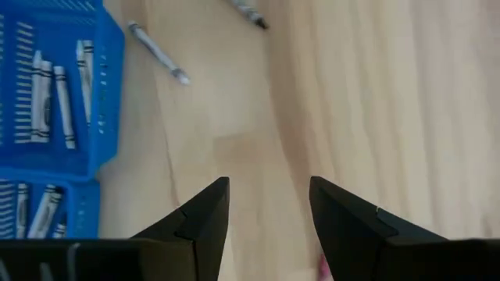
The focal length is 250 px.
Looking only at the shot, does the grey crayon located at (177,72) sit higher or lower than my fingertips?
higher

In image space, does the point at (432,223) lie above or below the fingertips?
below

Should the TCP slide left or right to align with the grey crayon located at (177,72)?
left

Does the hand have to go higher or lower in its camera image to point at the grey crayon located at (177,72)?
up

